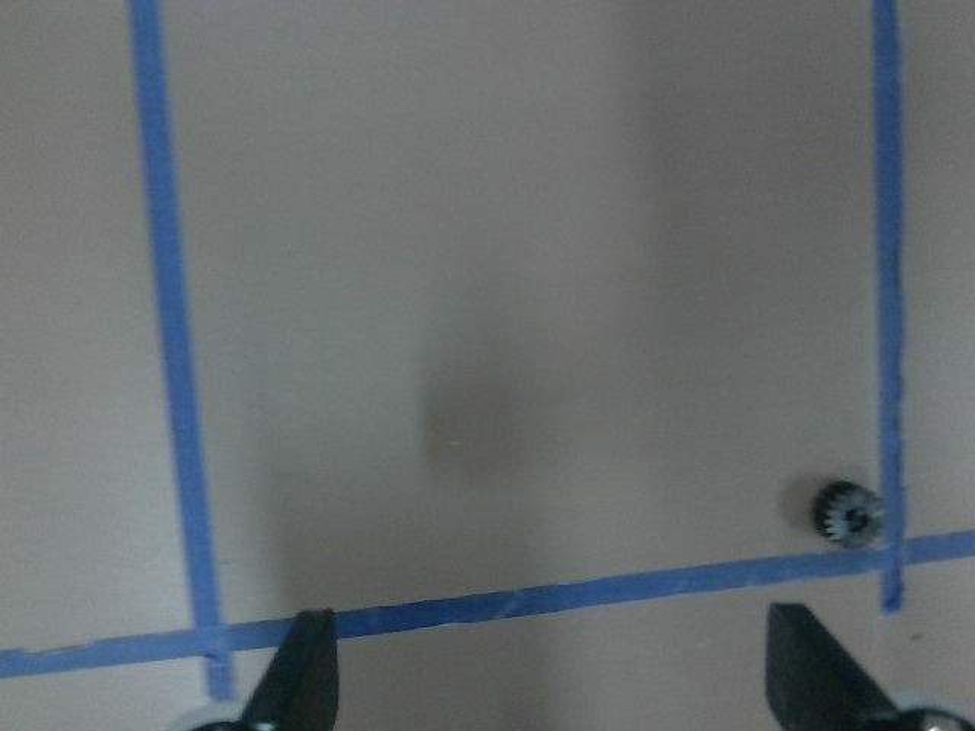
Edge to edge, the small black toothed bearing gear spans 24 mm.
